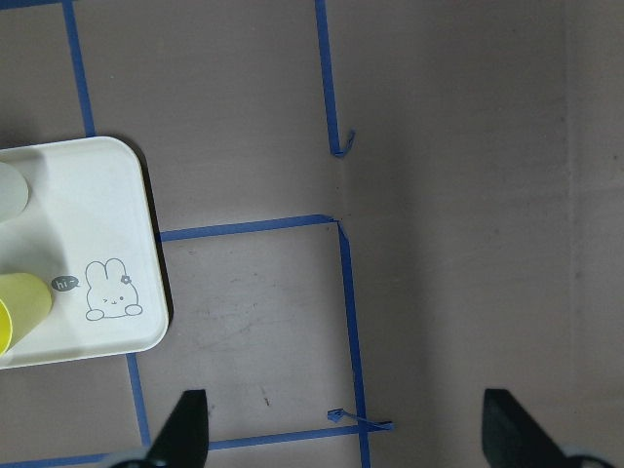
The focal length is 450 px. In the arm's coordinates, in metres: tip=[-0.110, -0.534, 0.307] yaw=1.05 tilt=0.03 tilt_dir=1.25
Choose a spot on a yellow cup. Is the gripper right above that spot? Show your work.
Yellow cup: at (24, 294)
Where the gripper would land: (320, 258)
Gap right in the picture ≈ -0.282 m
Gap up in the picture ≈ -0.020 m
Picture right, in the arm's axes = (cos(yaw), sin(yaw)) = (cos(1.05), sin(1.05)) = (0.498, 0.867)
Picture up, in the arm's axes = (-sin(yaw), cos(yaw)) = (-0.867, 0.498)
Move = gap right · picture right + gap up · picture up = -0.282 · (0.498, 0.867) + (-0.020) · (-0.867, 0.498) = (-0.123, -0.254) m
New position = tip + move = (-0.110, -0.534) + (-0.123, -0.254) = (-0.233, -0.788) m
Distance to move = √((-0.123)² + (-0.254)²) = 0.282 m
Lined up (within 0.02 m)? 0.282 ≥ 0.02, so no
